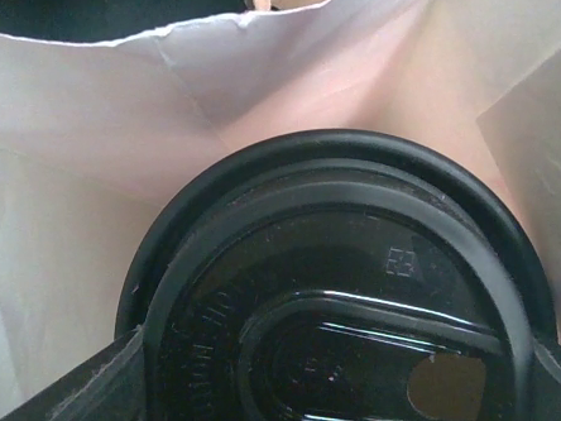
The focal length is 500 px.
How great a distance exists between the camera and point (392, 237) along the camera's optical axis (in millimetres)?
87

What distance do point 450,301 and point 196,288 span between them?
45 mm

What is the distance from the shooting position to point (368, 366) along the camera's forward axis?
3.54 inches

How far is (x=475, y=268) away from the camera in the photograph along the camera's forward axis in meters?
0.084

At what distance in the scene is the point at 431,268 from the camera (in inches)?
3.43

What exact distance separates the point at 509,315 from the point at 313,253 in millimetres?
35

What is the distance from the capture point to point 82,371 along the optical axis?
76 mm

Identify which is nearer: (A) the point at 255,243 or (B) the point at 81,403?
(B) the point at 81,403

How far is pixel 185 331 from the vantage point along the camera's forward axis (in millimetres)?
91

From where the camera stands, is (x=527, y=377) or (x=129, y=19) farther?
(x=129, y=19)

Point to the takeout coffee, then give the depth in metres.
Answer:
(335, 384), 0.091 metres

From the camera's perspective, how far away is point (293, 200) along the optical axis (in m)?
0.087

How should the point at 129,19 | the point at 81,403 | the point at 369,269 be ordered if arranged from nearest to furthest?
the point at 81,403
the point at 369,269
the point at 129,19

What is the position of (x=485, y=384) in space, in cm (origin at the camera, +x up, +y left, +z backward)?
(-3.0, -3.6, -8.5)

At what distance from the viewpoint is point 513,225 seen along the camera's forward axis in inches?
3.84

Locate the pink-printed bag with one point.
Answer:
[335,92]

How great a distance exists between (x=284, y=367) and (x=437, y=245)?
0.035m

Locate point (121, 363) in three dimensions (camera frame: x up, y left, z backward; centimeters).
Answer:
(-2.3, 2.4, -7.9)

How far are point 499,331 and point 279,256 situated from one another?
4.0cm
